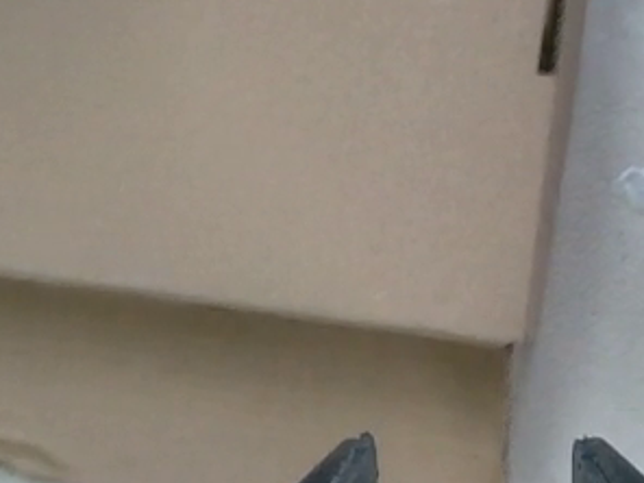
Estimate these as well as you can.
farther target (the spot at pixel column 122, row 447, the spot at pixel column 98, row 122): the spot at pixel column 122, row 447
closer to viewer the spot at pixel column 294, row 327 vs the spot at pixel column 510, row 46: the spot at pixel column 510, row 46
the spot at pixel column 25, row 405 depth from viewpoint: 29.7cm
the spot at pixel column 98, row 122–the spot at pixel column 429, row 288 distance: 8.7cm
